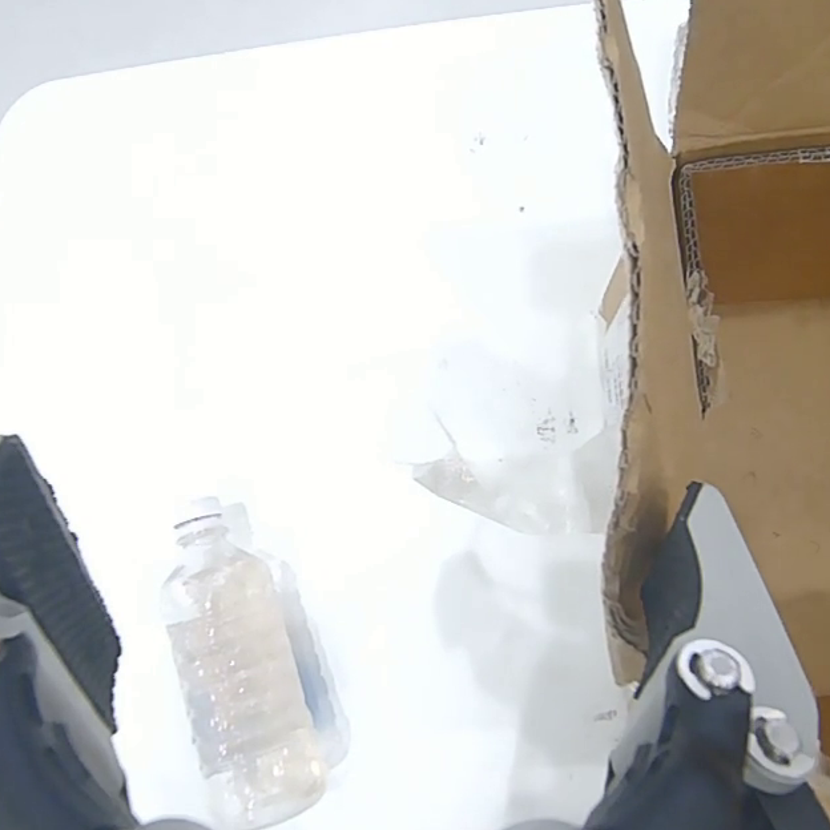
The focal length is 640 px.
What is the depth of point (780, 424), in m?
0.352
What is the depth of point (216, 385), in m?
0.421
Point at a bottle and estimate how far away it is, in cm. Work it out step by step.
Location: (260, 752)
Endpoints: (179, 678), (292, 646)
Size in the image = √((292 - 179)² + (678 - 646)²) = 117 px
True size ≈ 7.0 cm
Distance from the camera = focal length × true size / size in the image = 640 × 7.0 / 117 = 38.3 cm
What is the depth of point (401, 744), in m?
0.372
